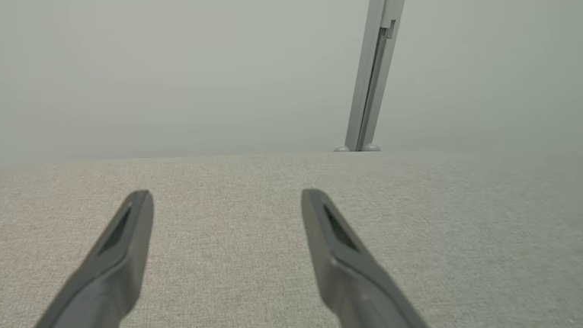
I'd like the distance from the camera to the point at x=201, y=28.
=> ~685 mm
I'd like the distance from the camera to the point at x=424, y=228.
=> ~367 mm
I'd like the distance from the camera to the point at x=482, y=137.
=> ~936 mm
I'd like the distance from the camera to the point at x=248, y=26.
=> ~703 mm
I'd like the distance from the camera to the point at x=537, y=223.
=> ~396 mm
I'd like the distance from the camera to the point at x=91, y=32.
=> ~643 mm
